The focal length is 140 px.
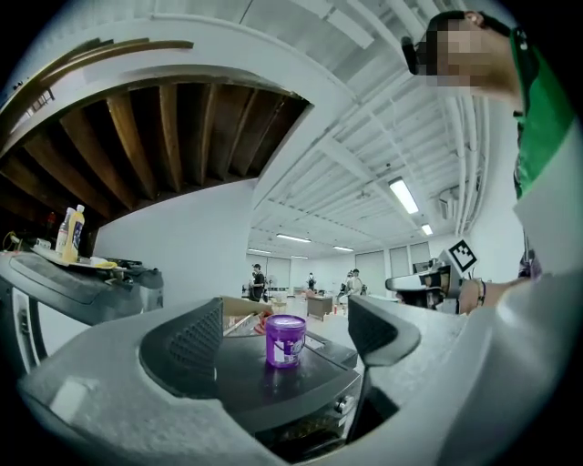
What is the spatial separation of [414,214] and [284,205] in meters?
3.156

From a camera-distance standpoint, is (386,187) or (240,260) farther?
(386,187)

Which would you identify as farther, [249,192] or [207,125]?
[249,192]

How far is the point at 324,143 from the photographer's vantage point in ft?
4.056

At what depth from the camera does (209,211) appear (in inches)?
57.84

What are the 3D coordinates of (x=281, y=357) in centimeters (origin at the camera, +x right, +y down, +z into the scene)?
(-2.9, 45.7, 39.4)

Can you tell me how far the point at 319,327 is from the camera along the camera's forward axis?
3313 millimetres

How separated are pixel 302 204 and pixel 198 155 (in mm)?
2163

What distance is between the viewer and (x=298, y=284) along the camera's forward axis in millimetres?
5368

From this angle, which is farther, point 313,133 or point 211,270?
point 211,270

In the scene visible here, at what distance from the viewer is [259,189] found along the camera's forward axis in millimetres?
2002

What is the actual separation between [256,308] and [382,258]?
209.20 inches

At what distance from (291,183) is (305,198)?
1.726 ft

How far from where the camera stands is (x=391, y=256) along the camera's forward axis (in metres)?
4.741

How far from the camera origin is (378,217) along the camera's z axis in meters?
2.987

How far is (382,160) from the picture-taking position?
1.572m

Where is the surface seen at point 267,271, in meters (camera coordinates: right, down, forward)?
(-0.961, 1.738, 5.693)

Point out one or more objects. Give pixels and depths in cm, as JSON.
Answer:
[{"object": "purple tub", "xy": [284, 340], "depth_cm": 41.2}]
